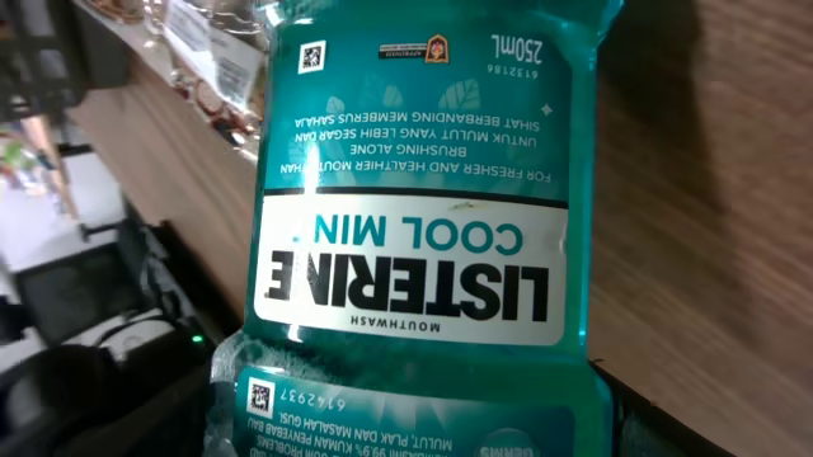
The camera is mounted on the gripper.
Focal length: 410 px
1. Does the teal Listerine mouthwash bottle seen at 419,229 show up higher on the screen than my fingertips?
yes
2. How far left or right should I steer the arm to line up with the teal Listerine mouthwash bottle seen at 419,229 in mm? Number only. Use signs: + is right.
+3
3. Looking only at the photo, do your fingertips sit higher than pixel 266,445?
yes
